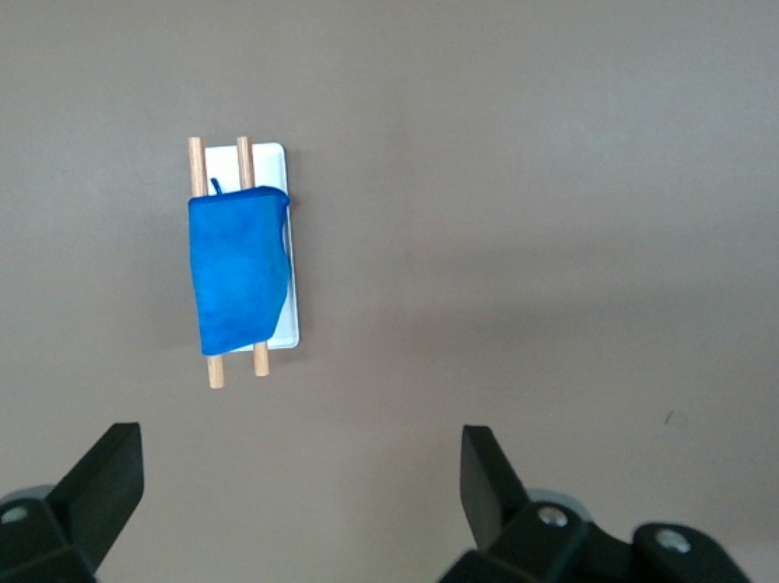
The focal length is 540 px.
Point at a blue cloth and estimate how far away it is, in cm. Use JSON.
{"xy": [239, 260], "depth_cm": 52.7}
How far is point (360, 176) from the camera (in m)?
0.64
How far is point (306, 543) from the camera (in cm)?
67.3
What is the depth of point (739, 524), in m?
0.67
